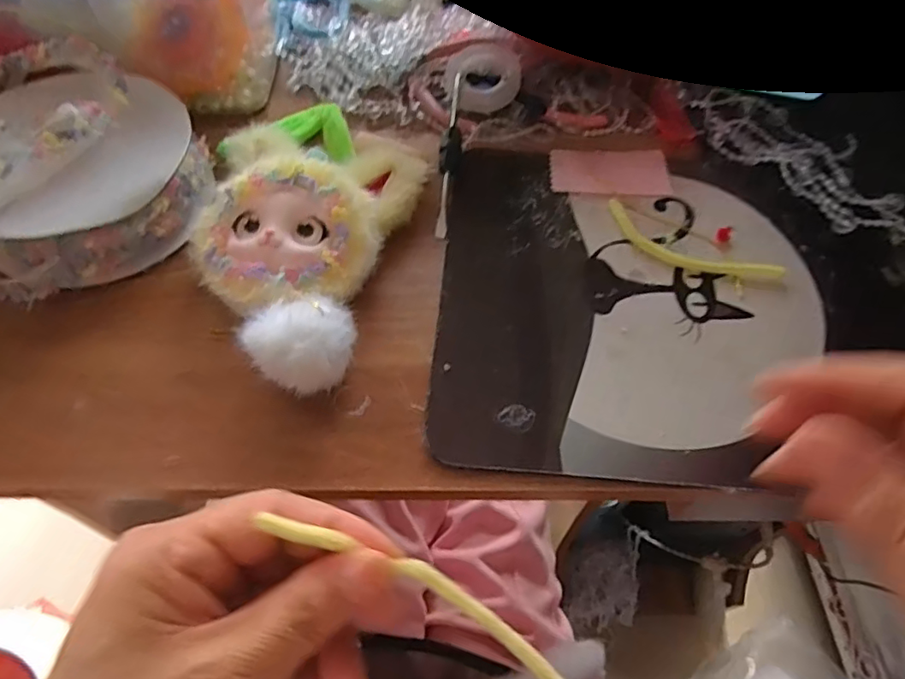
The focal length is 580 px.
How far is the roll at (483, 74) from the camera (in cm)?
39.1
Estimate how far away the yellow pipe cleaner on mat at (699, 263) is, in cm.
32.2
